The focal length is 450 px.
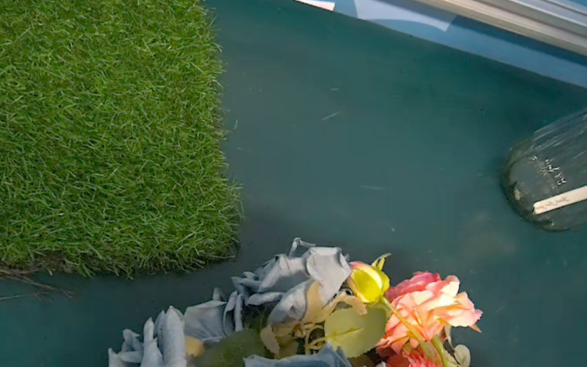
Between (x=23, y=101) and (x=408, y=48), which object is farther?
(x=408, y=48)

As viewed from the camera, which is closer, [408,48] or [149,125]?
[149,125]

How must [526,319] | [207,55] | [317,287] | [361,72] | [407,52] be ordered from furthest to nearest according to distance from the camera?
[407,52], [361,72], [526,319], [207,55], [317,287]

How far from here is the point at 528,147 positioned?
0.475m

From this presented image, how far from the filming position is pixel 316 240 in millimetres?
366

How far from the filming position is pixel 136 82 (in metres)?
0.347

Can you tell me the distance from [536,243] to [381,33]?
0.254 m

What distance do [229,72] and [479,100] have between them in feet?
0.946

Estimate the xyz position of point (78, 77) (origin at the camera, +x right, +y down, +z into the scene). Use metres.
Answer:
(-0.164, -0.074, 0.327)

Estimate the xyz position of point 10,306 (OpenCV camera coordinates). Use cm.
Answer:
(-17.6, 7.1, 25.2)

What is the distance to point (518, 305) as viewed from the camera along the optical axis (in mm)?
428

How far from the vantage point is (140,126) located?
331 millimetres

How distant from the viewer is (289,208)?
1.207 ft

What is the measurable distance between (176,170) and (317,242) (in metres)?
0.125

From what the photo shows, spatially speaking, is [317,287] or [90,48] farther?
[90,48]

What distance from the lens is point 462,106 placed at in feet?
1.685

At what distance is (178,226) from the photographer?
1.019ft

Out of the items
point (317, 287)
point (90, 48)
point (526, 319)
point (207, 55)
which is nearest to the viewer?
point (317, 287)

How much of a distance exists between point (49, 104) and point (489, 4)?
41.4 cm

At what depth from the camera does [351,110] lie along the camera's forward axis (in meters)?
0.444

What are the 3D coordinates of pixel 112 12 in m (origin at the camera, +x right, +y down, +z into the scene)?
(-0.151, -0.130, 0.364)

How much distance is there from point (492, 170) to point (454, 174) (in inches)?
2.04

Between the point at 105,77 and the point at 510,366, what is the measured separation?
39.9 cm
